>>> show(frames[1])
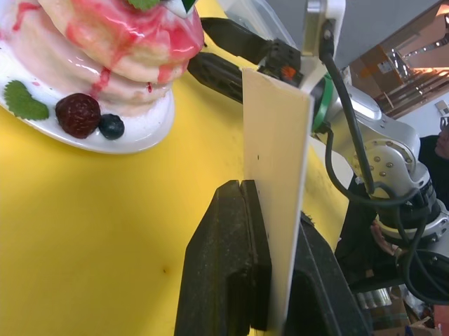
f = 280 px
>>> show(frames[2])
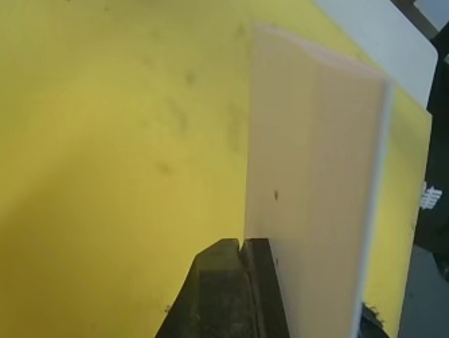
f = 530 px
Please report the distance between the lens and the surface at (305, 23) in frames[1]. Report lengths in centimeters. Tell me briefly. Estimated at 20.3 cm.
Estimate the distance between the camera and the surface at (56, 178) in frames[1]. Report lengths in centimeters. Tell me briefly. 13.5 cm.
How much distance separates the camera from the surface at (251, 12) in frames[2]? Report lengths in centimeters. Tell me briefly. It's about 33.3 cm away.
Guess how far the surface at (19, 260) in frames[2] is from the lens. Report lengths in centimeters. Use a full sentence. The camera is 14.9 cm from the surface at (19, 260) in frames[2].
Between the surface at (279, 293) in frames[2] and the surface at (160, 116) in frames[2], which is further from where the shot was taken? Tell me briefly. The surface at (160, 116) in frames[2] is the farther one.
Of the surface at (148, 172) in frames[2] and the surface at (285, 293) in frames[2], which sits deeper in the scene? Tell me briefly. It would be the surface at (148, 172) in frames[2].
